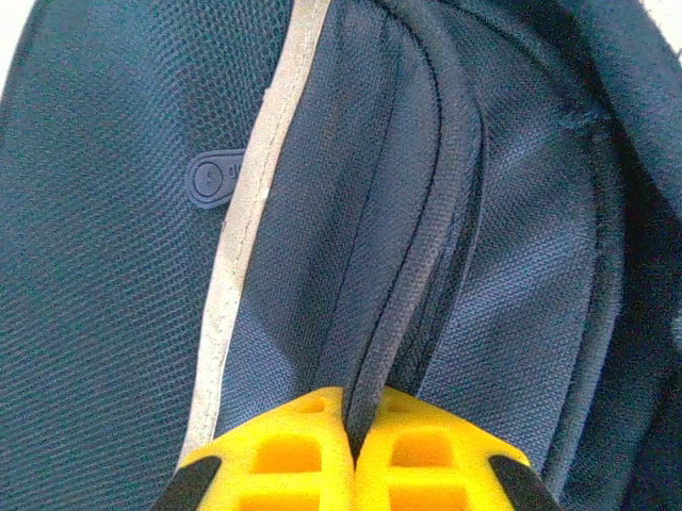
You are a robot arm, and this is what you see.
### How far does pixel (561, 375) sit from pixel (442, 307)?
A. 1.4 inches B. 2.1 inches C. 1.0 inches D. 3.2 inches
A

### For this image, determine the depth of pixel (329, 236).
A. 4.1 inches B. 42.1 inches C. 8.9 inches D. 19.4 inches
A

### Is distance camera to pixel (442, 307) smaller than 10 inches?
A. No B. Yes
B

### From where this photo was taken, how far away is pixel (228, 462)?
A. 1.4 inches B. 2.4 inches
B

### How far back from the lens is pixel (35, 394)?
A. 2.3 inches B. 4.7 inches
B

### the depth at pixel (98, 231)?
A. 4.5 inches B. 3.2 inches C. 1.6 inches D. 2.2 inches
A

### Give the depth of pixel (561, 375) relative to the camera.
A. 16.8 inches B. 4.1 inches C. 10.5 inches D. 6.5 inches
B

